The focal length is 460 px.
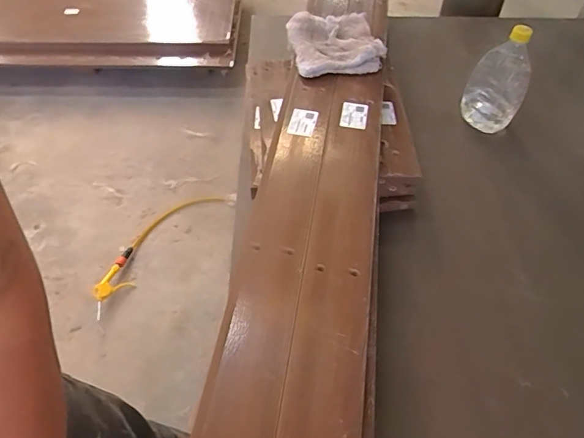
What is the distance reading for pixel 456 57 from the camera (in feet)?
3.48

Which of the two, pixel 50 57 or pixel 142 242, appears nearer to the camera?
pixel 142 242

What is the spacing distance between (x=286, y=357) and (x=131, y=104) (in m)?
1.56

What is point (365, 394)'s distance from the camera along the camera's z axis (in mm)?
483

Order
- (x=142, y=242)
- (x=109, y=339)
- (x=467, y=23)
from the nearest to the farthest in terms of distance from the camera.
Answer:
(x=467, y=23), (x=109, y=339), (x=142, y=242)

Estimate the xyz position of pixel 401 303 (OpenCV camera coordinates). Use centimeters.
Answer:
(15.6, 11.9, 65.2)

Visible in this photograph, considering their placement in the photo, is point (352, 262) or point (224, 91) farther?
point (224, 91)

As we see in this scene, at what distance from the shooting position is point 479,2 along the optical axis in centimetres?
124.7

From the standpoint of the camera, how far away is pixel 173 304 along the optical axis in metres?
1.34

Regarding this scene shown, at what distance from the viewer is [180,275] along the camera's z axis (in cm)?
138.9

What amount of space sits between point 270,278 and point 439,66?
2.509 feet

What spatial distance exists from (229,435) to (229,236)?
1.05m

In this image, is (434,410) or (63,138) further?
(63,138)

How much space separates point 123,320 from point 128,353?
106 mm

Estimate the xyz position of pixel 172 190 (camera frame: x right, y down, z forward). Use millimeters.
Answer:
(-413, -98, 1585)

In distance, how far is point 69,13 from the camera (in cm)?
190.2

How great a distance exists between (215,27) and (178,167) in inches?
25.72

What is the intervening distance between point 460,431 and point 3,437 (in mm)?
488

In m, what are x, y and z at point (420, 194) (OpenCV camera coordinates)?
(0.219, -0.042, 0.781)

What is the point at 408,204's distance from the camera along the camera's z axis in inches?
29.56

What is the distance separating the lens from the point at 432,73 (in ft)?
3.55

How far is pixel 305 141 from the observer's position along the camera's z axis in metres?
0.71

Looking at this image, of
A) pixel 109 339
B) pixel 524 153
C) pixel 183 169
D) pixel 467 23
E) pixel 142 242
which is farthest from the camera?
pixel 183 169
